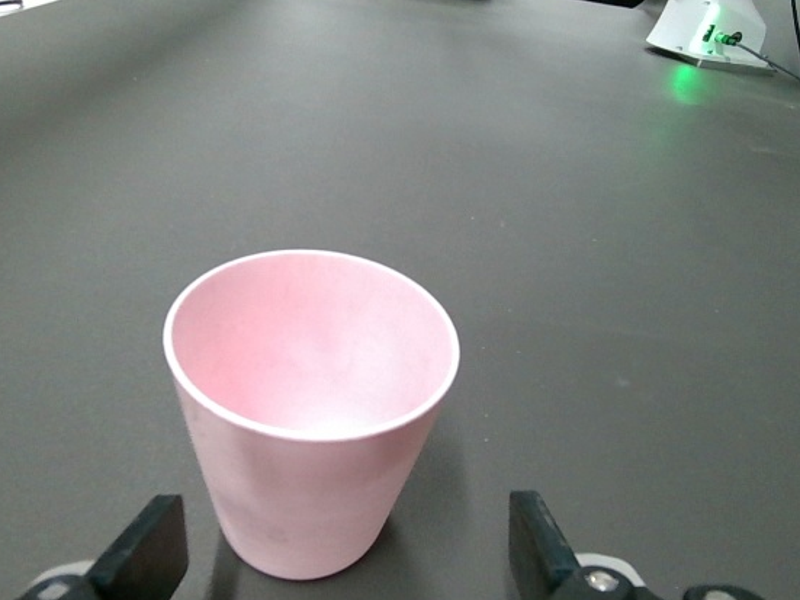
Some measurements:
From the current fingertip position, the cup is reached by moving 0.6 inches to the left, 1.8 inches up and 1.3 inches forward.
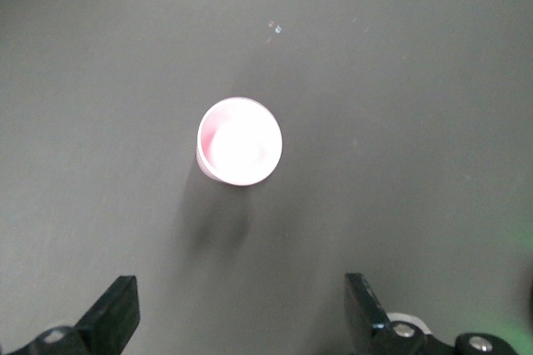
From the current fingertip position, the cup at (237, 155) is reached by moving 0.7 inches to the left, 2.1 inches up and 7.9 inches forward.
